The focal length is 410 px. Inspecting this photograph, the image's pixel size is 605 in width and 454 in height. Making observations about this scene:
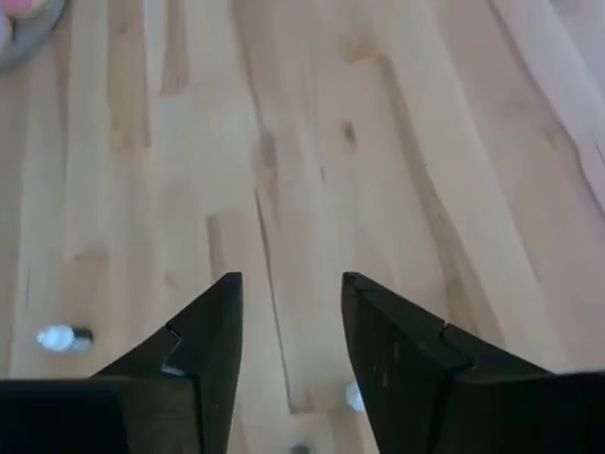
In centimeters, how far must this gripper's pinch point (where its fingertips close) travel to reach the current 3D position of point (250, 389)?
20.1

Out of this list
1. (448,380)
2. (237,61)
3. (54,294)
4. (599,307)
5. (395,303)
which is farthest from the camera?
(237,61)

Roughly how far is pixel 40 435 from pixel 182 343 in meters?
0.033

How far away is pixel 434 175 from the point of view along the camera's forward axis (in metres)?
0.316

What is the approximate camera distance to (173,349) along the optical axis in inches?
2.50

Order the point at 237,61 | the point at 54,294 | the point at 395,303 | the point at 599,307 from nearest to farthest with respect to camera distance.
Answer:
the point at 395,303 → the point at 599,307 → the point at 54,294 → the point at 237,61

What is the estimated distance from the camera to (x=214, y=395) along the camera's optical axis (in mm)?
66

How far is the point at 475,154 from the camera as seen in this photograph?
31.8 cm

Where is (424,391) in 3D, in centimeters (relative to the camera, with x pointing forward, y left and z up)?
(7.1, -2.0, -2.8)

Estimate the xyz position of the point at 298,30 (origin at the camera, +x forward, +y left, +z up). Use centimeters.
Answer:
(37.7, 0.5, 18.1)

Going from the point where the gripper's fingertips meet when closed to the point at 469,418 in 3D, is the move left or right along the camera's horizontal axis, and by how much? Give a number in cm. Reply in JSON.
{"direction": "right", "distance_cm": 2.4}

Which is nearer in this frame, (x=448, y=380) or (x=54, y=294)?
(x=448, y=380)

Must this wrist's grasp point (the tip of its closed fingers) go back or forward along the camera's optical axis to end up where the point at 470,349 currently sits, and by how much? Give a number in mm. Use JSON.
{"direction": "back", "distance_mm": 39}

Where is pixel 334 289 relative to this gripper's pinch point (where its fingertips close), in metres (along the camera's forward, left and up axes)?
(0.188, -0.023, -0.027)

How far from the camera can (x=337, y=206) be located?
31.8cm

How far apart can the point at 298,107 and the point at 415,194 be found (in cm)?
12.3

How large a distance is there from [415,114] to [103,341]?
305mm

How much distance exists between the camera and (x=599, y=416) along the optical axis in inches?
1.61

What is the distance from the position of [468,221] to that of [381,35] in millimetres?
180

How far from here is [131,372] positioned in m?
0.056

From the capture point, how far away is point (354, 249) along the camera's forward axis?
1.004 ft

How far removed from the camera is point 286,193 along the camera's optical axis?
327 millimetres

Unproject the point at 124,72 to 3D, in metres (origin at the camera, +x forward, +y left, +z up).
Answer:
(0.390, 0.178, 0.154)

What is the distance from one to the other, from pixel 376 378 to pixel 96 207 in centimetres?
32.7

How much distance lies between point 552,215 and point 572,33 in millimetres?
155

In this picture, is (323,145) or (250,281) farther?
(323,145)

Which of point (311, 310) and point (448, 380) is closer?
point (448, 380)
